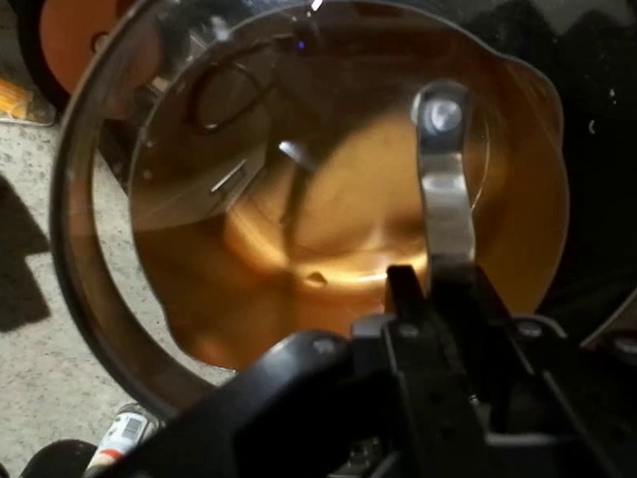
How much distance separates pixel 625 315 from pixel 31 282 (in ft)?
1.62

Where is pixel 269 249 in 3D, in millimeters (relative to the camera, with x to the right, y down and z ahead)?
(-20, 4, 239)

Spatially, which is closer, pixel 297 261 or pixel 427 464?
pixel 427 464

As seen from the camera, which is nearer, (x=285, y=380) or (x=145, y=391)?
(x=285, y=380)

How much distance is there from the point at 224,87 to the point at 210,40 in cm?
1.9

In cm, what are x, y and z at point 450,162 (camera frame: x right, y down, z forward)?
(3.6, -2.1, 16.2)

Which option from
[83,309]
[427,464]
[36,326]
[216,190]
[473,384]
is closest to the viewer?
[427,464]

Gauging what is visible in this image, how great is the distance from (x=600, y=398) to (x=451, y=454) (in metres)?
0.03

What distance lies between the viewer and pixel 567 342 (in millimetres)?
123

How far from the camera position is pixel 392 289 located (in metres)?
0.15

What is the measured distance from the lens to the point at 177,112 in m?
0.20

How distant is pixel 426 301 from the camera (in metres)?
0.15

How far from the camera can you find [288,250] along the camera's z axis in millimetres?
240

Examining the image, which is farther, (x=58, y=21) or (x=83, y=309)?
(x=58, y=21)

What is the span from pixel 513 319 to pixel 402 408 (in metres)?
0.05

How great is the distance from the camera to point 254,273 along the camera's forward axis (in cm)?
23.7

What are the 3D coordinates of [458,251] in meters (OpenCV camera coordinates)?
(0.037, 0.003, 0.154)

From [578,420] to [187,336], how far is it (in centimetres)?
15.6

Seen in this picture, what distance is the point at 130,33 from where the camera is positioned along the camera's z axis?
0.17 metres

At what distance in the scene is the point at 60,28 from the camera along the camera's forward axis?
243 mm

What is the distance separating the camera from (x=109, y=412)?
23.65 inches

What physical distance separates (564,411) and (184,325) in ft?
0.51

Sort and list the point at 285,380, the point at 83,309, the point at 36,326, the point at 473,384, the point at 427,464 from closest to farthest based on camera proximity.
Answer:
the point at 427,464
the point at 285,380
the point at 473,384
the point at 83,309
the point at 36,326
